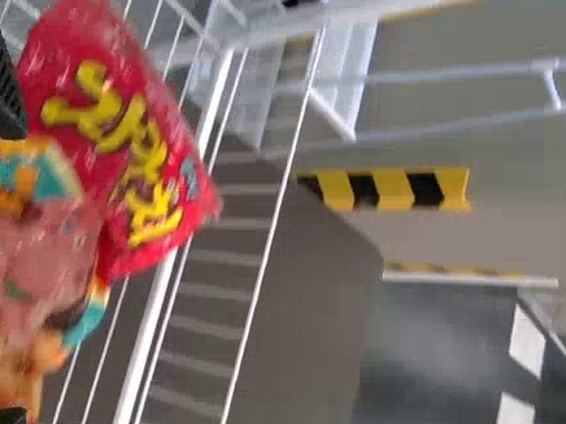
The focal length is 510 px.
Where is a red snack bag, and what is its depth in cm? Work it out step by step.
Location: (95, 95)
Edge pixels: (50, 8), (168, 252)
Size in the image = √((168 - 50)² + (252 - 8)²) = 271 px
Actual size ≈ 15.6 cm
Depth = focal length × actual size / size in the image = 510 × 15.6 / 271 = 29.4 cm
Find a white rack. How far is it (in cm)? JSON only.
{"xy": [244, 44], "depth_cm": 43.1}
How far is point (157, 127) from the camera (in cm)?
29.3
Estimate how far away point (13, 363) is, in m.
0.27
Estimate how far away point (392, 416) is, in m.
3.54
